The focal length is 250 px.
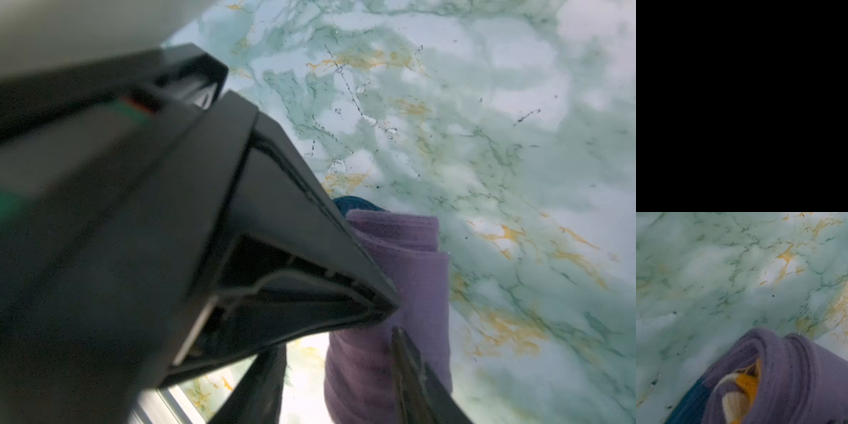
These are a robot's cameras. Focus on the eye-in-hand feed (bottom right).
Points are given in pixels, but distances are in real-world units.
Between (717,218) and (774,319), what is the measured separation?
2.07 inches

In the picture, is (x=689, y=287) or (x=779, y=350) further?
(x=689, y=287)

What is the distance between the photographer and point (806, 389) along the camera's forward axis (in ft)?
0.287

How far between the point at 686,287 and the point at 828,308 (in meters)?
0.078

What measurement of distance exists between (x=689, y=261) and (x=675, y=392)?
0.166 feet

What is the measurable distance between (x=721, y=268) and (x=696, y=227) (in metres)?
0.019

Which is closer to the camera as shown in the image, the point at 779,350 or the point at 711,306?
the point at 779,350

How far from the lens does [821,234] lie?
0.138 m

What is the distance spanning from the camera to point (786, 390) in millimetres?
88

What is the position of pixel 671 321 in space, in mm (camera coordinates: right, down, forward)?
(-26, 1, 118)

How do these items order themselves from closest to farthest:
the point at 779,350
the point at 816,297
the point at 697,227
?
the point at 779,350, the point at 697,227, the point at 816,297

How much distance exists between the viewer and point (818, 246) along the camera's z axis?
5.45 inches

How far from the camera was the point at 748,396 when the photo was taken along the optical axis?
9.8 cm

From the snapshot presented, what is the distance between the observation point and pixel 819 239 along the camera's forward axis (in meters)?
0.138

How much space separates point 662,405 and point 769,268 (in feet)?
0.230

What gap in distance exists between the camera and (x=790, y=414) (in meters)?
0.086

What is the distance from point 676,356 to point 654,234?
0.046 meters

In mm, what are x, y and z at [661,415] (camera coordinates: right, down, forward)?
(-28, 35, 121)

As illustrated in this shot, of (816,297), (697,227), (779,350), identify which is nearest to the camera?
(779,350)

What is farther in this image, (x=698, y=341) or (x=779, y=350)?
(x=698, y=341)

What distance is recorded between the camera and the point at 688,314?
120 mm

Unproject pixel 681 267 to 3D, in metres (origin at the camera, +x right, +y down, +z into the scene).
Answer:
(-0.023, -0.020, 0.117)

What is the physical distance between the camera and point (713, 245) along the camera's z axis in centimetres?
12.0
